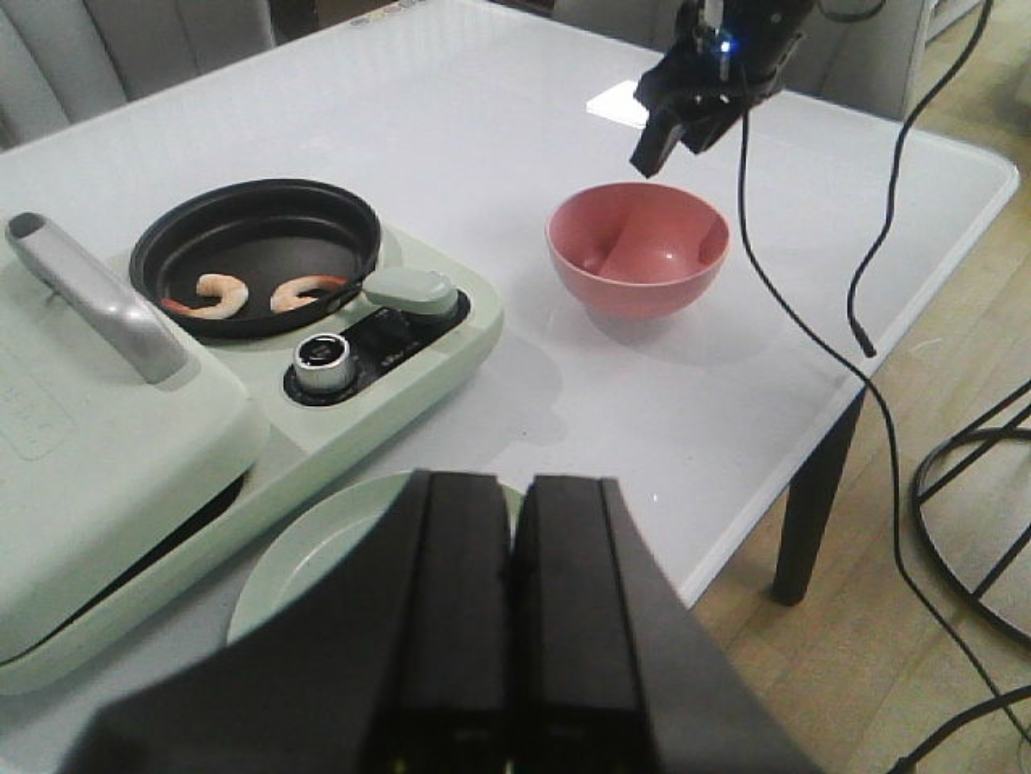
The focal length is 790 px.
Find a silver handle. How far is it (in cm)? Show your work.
Pixel: (105, 302)
Endpoints: (78, 311), (113, 274)
Span in the image = sqrt((113 - 78)^2 + (311 - 274)^2) = 51 px
Real span ≈ 2.4 cm
Distance from the camera = focal length * real span / span in the image = 790 * 2.4 / 51 = 37.2 cm
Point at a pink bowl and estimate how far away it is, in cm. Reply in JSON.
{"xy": [638, 249], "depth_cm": 63.2}
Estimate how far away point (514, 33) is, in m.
1.02
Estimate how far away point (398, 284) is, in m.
0.47
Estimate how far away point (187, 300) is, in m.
0.54
